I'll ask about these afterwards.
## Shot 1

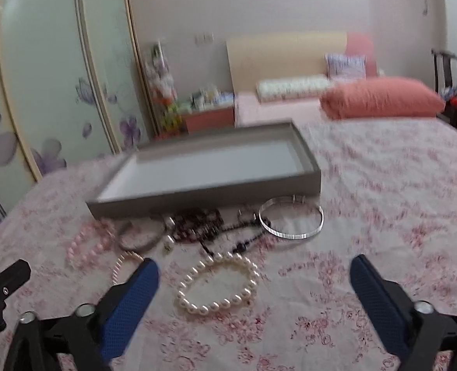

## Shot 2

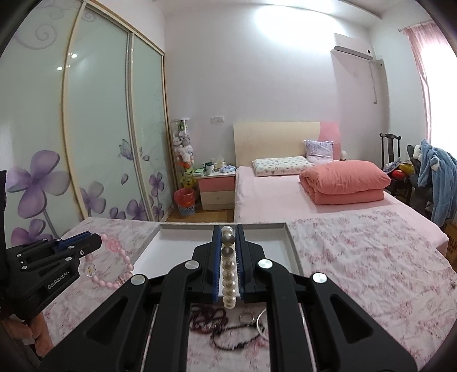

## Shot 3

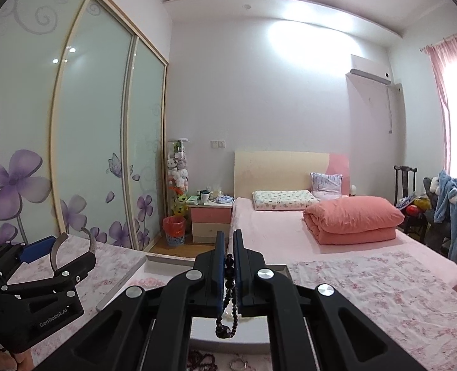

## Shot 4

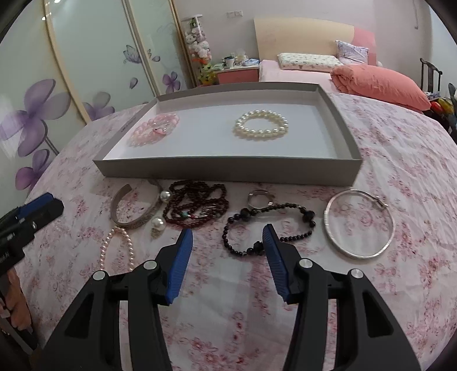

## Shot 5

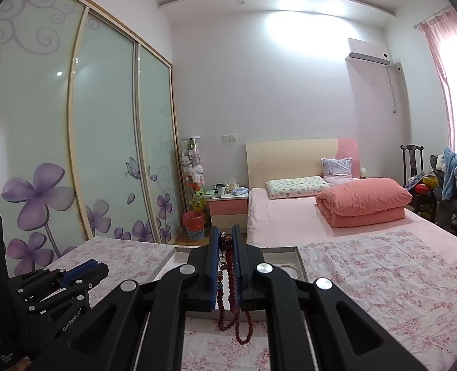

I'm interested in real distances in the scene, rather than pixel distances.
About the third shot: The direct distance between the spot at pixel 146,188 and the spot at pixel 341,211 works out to 70.6 inches.
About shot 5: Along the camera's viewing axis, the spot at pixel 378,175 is 84.2 inches out.
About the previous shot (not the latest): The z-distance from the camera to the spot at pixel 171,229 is 6.0 inches.
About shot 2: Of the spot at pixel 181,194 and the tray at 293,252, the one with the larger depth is the spot at pixel 181,194.
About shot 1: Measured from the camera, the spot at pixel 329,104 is 55.6 inches away.
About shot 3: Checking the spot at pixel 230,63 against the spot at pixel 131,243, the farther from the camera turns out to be the spot at pixel 230,63.
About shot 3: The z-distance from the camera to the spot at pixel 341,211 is 44.0 inches.
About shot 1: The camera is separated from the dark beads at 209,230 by 10.3 inches.
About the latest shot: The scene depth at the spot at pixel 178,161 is 95.3 inches.
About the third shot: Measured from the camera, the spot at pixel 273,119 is 87.0 inches away.
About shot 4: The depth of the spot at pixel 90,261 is 5.4 inches.
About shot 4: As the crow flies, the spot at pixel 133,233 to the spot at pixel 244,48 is 88.0 inches.
